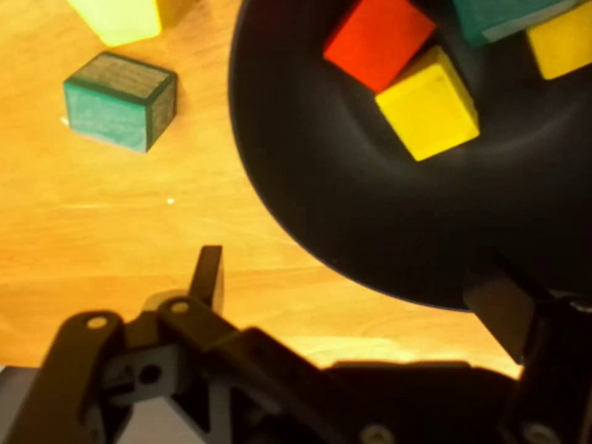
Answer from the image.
The front-to-back separation from the yellow cube at (429, 104) back to pixel (232, 143) is 6.5 centimetres.
The front-to-back separation from pixel (348, 390) back to the red cube at (381, 44) is 9.4 centimetres.
The front-to-back separation from pixel (396, 386) back to pixel (541, 213) is 10.2 centimetres.
The depth of pixel (553, 280) is 17.9 centimetres.
Pixel (352, 254) has a depth from the camera of 18.8 centimetres.
